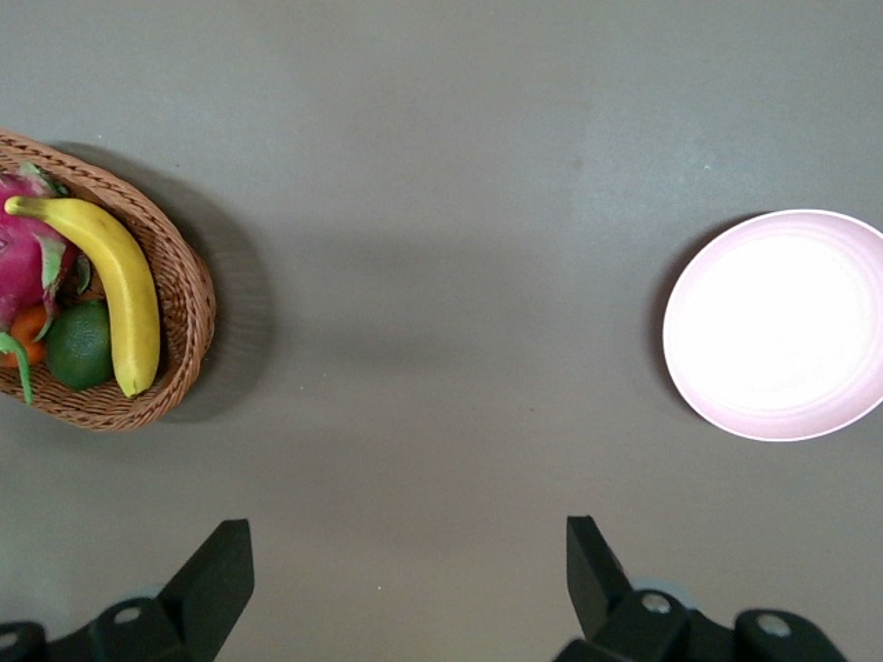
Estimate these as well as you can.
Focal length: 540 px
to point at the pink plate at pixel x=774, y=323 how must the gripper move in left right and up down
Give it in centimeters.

Move 30 cm to the right and 3 cm up.

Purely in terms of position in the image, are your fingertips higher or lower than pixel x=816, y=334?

The fingertips are lower in the image.

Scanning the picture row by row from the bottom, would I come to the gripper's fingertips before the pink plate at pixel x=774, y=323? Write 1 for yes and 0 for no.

1.

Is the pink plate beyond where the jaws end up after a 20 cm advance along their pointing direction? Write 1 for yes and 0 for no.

1

